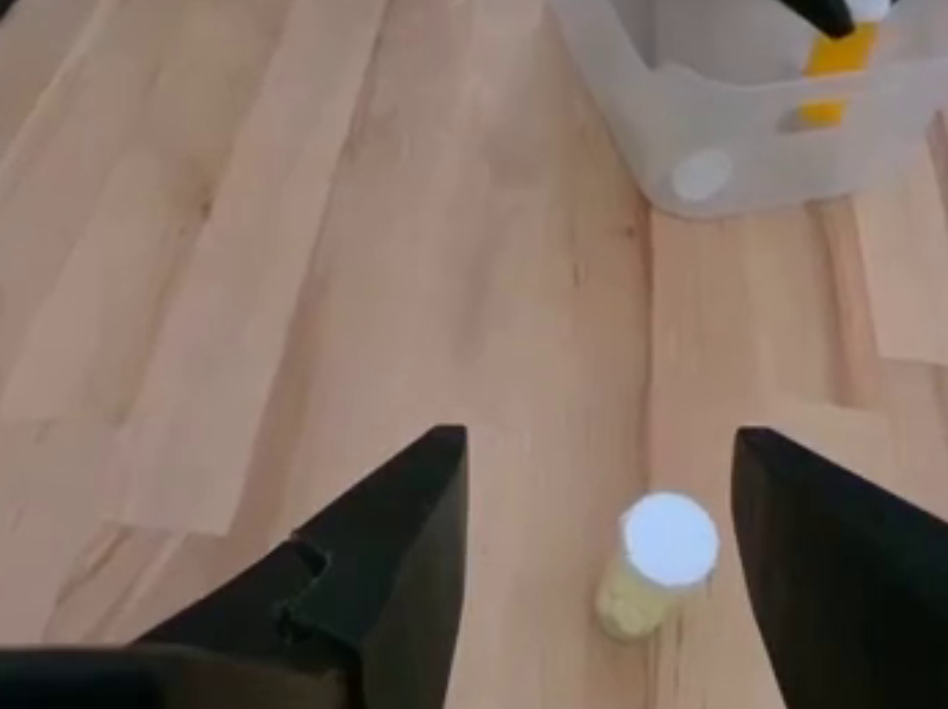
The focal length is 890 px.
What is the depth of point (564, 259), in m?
0.370
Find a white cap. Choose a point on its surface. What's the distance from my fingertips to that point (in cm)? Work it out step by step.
Where the fingertips would meet: at (612, 460), depth ≈ 10.9 cm
White cap: at (671, 531), depth ≈ 24.0 cm
Forward = object depth − fingertip depth = 24.0 − 10.9 = 13.1 cm
Right of the fingertips ≈ 2.9 cm
Down from the fingertips ≈ 4.2 cm
Distance = √(forward² + right² + down²) = √(13.1² + 2.9² + 4.2²) = 14.1 cm
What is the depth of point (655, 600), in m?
0.246
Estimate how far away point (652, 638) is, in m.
0.284
